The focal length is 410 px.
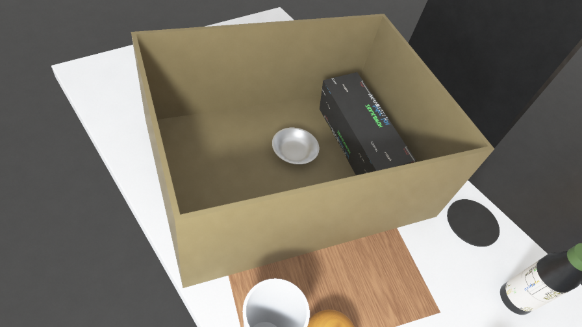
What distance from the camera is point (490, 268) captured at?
61.2 cm

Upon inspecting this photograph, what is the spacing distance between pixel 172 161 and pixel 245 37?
0.220 meters

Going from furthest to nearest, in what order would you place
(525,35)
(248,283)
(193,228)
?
1. (525,35)
2. (248,283)
3. (193,228)

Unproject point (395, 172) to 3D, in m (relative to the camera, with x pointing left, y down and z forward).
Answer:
(-0.122, 0.011, 0.476)

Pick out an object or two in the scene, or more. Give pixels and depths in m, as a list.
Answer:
- box (361,126): 0.645 m
- bowl (295,146): 0.690 m
- coaster (473,222): 0.655 m
- bottle (544,281): 0.512 m

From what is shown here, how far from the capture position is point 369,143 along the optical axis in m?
0.625

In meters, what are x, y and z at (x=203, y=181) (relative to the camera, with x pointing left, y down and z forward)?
(0.132, 0.028, 0.621)

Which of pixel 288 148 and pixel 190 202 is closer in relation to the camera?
pixel 190 202

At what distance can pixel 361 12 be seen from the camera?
7.786 feet

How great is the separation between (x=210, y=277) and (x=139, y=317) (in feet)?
2.552

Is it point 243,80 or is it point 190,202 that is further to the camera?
point 243,80

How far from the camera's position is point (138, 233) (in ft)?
4.335

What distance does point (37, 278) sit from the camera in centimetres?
118.6

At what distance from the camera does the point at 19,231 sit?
1262 millimetres

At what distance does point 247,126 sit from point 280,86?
3.67 inches

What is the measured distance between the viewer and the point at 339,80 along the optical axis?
70.3 cm

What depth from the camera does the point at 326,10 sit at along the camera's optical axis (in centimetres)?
232.5

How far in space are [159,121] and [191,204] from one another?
0.172 m
